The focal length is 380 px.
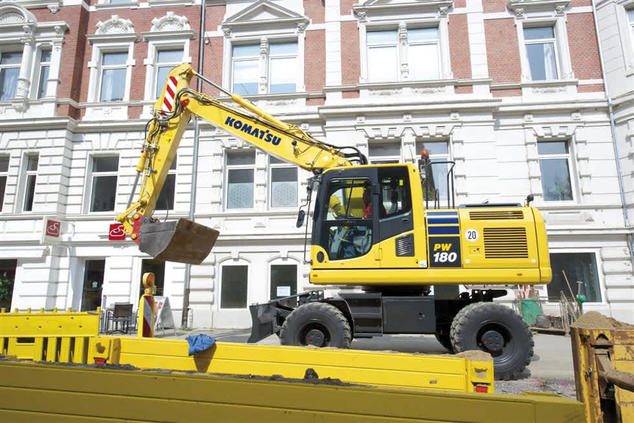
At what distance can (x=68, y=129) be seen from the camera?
45.4ft

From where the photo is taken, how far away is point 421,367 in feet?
10.7

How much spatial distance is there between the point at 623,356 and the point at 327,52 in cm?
1271

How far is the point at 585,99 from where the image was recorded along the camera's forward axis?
12328 millimetres

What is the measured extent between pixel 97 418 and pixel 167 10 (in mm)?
16171

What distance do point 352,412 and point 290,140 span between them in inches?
235

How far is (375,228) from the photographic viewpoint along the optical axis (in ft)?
20.7

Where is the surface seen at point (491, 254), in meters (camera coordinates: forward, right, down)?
(6.12, 2.84, 0.70)

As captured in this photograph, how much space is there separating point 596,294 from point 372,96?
369 inches

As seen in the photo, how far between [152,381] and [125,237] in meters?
12.1

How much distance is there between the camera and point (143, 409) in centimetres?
223

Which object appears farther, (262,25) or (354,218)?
(262,25)

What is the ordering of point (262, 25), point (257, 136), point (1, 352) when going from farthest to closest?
point (262, 25) > point (257, 136) > point (1, 352)

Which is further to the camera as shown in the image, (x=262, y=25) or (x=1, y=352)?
(x=262, y=25)

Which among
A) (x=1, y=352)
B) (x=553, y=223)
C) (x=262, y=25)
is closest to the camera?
(x=1, y=352)

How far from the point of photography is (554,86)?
503 inches

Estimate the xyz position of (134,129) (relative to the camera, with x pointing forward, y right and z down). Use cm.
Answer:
(1388, -669, -301)

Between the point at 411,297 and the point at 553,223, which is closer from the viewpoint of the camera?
the point at 411,297

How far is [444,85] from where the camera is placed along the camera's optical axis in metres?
12.7

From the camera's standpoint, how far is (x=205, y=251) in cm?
733

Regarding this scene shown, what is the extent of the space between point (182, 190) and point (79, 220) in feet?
12.6

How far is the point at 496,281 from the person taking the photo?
6047 millimetres

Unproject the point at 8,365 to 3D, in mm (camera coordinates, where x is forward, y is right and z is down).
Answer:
(2406, -1964, 983)
